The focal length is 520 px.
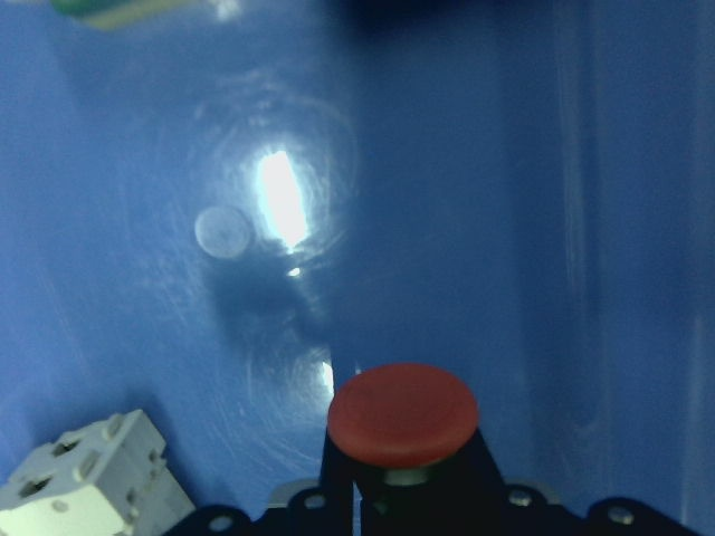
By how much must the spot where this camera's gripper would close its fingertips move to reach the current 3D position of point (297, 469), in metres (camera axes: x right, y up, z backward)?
(-0.034, -0.011, -0.018)

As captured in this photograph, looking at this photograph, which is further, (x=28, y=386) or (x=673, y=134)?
(x=28, y=386)

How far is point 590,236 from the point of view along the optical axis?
150 mm

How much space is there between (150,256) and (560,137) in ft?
0.394

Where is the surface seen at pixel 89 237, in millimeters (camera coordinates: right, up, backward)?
(-78, 9, -149)

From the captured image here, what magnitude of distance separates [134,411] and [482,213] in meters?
0.126

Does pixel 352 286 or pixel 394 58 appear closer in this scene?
pixel 394 58

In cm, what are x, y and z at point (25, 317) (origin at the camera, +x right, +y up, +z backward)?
(-10.2, -1.4, -15.7)

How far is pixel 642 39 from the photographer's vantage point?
130 millimetres

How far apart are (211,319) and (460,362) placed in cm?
7.9

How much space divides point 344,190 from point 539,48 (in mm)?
62

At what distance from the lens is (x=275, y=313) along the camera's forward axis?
15.8cm

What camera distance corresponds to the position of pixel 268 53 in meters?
0.133

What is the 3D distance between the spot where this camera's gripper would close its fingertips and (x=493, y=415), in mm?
34

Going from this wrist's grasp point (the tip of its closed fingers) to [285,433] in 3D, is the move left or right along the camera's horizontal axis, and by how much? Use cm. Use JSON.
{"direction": "left", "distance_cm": 3.7}

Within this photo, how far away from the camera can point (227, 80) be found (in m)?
0.135

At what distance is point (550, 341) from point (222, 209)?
10.7 cm

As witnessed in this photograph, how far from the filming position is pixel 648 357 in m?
0.159

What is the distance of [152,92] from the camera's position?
136 mm

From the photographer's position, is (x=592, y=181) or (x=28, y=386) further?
(x=28, y=386)

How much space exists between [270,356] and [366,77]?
0.288 ft

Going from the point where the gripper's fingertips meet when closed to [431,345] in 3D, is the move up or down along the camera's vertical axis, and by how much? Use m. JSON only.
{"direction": "up", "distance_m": 0.034}

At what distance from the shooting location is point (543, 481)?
0.178 meters

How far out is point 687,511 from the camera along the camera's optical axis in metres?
0.186

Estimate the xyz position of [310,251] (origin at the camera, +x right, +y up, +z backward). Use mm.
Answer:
(-15, 5, -152)
